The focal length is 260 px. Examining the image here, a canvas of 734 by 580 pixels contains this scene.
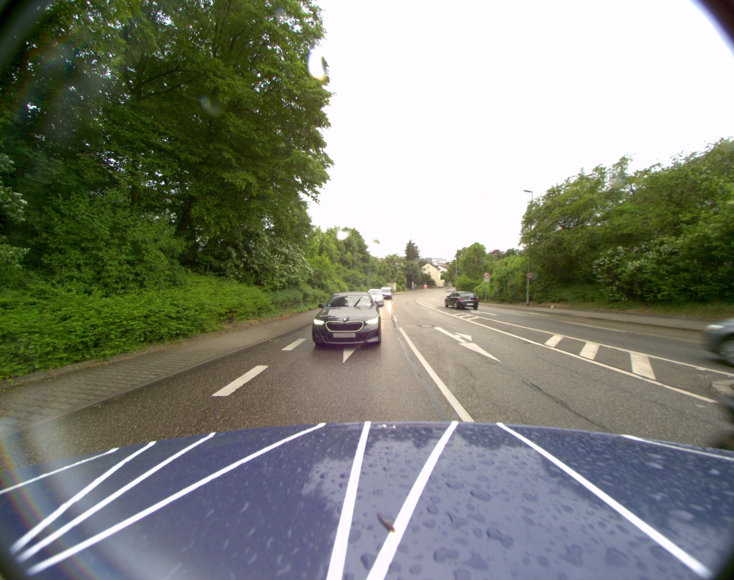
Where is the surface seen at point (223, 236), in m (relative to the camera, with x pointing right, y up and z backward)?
(-5.99, 2.34, -10.66)

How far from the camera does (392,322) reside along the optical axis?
12.9 metres

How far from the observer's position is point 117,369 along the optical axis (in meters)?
5.33

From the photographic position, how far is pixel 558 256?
59.3ft

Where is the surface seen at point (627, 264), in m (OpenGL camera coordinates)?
(13.42, 1.47, -13.37)

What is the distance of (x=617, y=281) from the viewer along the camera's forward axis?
50.6ft

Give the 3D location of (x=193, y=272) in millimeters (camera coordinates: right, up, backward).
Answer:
(-7806, 932, -11503)

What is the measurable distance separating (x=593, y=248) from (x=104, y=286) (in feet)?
76.0

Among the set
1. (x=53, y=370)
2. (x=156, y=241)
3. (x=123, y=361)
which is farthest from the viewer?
(x=156, y=241)

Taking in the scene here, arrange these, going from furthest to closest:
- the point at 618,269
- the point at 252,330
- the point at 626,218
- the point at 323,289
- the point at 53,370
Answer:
the point at 323,289
the point at 618,269
the point at 626,218
the point at 252,330
the point at 53,370

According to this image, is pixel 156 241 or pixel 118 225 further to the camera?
pixel 156 241

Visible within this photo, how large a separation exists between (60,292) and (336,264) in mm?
32715

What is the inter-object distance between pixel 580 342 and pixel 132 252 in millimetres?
12791

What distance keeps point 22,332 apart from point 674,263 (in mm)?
21184

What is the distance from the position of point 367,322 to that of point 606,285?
666 inches

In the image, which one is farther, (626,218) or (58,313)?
(626,218)

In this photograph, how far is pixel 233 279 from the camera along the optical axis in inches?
471

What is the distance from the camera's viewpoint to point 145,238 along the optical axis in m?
6.57

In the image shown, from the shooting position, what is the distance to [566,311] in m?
18.2

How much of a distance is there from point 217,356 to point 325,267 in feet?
62.5

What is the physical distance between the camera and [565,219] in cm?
1789

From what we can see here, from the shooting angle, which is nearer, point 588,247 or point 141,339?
point 141,339

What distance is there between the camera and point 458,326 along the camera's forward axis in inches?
451
